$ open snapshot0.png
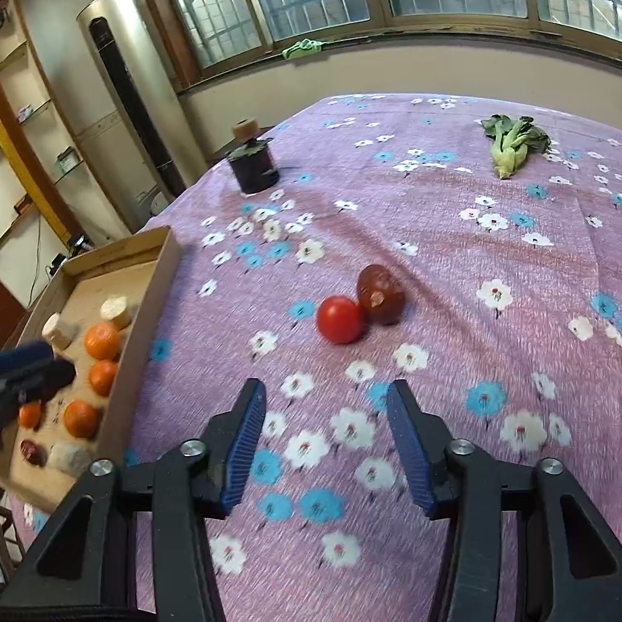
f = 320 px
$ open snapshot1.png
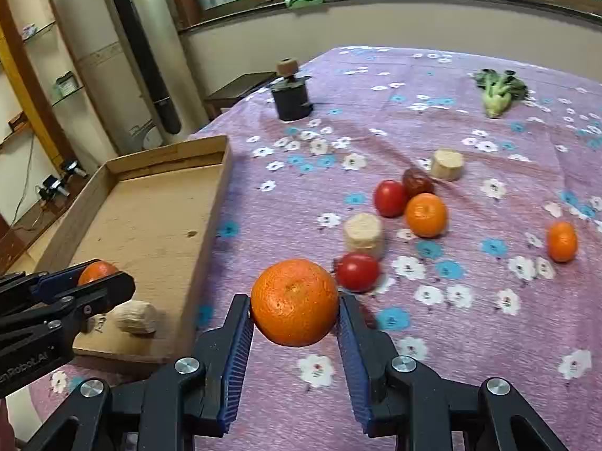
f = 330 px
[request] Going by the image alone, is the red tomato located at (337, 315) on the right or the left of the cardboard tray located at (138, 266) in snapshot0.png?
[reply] right
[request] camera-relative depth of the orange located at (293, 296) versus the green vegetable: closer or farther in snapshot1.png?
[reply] closer
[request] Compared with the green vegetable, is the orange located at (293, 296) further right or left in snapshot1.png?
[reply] left
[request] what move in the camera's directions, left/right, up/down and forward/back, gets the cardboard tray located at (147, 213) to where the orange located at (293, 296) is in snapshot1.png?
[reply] 17.7 cm right, 3.6 cm down, 26.0 cm back
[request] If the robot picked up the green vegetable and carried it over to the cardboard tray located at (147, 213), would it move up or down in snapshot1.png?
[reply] down
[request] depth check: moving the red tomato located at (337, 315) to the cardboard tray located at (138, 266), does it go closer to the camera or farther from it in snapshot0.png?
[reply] farther
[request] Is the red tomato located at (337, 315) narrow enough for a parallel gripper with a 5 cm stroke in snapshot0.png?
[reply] yes
